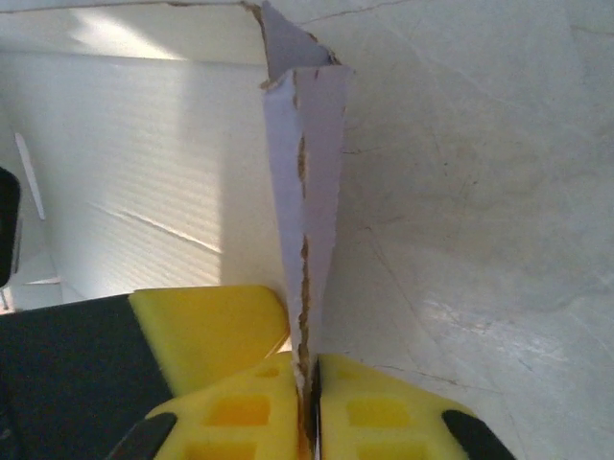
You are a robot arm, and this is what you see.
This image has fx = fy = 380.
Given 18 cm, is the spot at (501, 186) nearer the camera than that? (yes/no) yes
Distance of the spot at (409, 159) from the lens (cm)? 10.3 cm
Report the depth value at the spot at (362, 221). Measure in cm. 11.7 cm
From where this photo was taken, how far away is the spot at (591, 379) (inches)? 4.0 in
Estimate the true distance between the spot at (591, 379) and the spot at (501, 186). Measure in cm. 5.9 cm
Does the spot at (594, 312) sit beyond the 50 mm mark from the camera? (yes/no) yes
